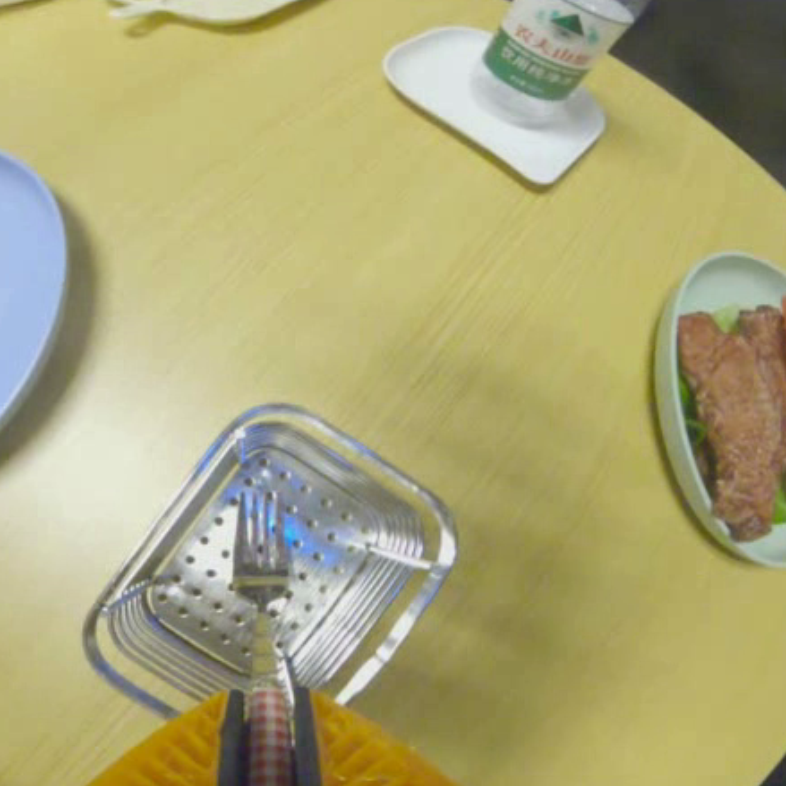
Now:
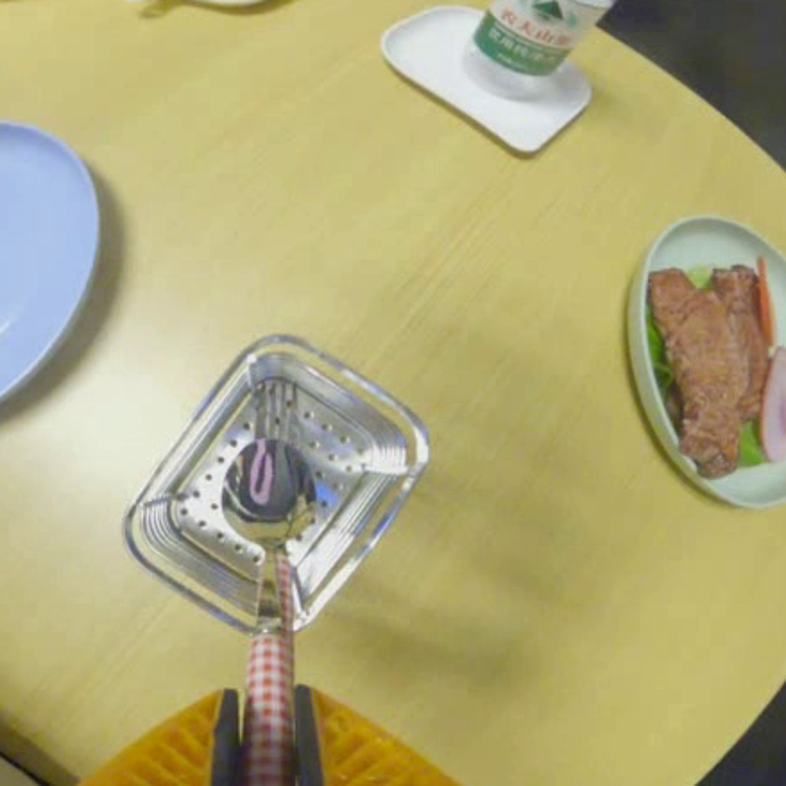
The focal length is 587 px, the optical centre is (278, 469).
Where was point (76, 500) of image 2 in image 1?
[43, 572]
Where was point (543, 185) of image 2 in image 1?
[559, 221]
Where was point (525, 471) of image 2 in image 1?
[546, 541]
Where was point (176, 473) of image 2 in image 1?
[153, 556]
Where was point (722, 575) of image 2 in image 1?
[746, 636]
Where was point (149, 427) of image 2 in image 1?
[124, 496]
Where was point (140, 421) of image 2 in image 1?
[114, 489]
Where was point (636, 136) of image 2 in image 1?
[653, 167]
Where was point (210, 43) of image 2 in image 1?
[199, 64]
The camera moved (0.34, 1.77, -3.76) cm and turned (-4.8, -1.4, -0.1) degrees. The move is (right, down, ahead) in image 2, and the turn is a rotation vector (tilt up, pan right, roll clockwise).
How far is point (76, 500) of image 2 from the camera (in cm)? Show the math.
Same point in image 1: (43, 572)
Lens distortion: too large to triangulate
Estimated depth ≈ 30.7 cm
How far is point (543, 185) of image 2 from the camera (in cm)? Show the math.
Same point in image 1: (559, 221)
Lens distortion: too large to triangulate
Estimated depth ≈ 30.3 cm
